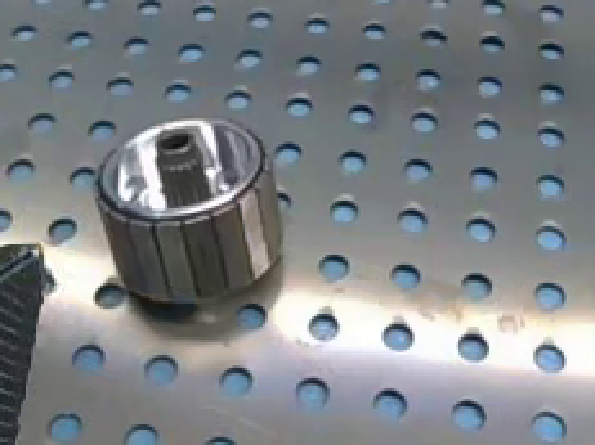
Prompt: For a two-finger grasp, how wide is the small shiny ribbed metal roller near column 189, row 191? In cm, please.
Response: It measures about 3.6 cm.

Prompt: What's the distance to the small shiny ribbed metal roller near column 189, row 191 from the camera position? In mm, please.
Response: Estimated at 217 mm.

